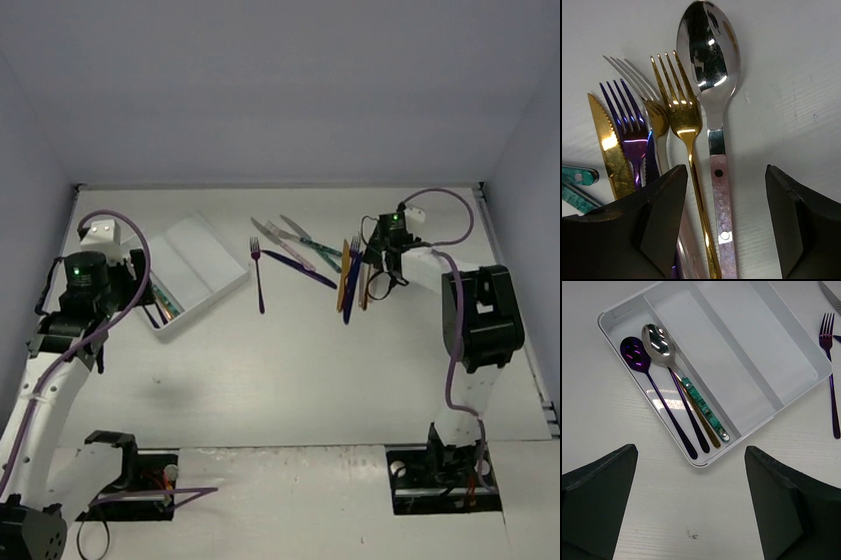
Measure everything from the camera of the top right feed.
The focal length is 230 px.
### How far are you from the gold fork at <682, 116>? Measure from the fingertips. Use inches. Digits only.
1.9

